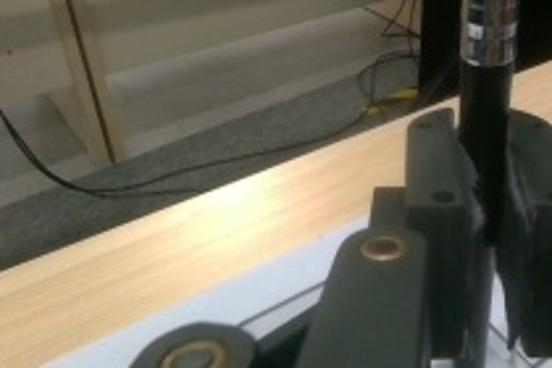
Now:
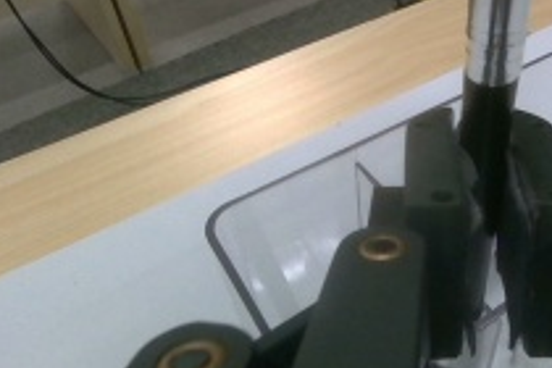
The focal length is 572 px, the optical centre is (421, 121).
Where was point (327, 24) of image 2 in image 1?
[301, 120]
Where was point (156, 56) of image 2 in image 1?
[130, 148]
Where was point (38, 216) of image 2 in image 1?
[39, 322]
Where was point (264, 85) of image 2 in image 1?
[252, 197]
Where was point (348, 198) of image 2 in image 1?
hidden
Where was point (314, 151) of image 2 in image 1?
[298, 262]
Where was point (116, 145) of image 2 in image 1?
[115, 253]
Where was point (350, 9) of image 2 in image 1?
[325, 105]
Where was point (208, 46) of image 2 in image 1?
[183, 138]
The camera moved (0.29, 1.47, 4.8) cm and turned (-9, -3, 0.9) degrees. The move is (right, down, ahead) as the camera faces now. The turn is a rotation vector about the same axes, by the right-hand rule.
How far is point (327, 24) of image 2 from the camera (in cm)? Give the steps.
Same point in image 1: (301, 120)
Lens distortion: small
With the camera's turn undone = (301, 120) rotated by (9, 3, -0.9) degrees = (330, 31)
Shift in y = 31 - 24 = 7 px, too small to triangulate
Depth by eye ≈ 167.1 cm
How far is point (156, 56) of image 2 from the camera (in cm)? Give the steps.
Same point in image 1: (130, 148)
Lens distortion: small
With the camera's turn undone = (130, 148) rotated by (9, 3, -0.9) degrees = (165, 63)
Shift in x = 165 - 156 = 9 px, too small to triangulate
Depth by eye ≈ 148.9 cm
